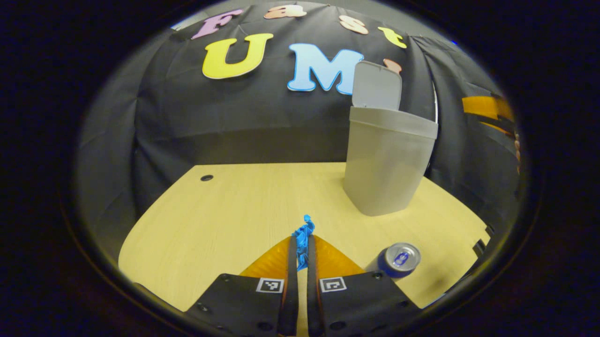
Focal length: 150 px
(1) Relative to the camera, is the pale wooden desk seen at (225, 220) nearer than the spot at pixel (275, 162)? Answer yes or no. If it isn't there, say "missing".
Solution: yes
(2) Distance of the spot at pixel (266, 231) relative to the spot at pixel (250, 172)?
Solution: approximately 0.36 m
(3) For my depth test, please say which of the spot at pixel (185, 197) and the spot at pixel (268, 109) is the farther object.
Solution: the spot at pixel (268, 109)
(4) Locate a grey bin and estimate the distance from the camera (meters). If it isn't there, say "missing".
Solution: (386, 164), 0.29 m
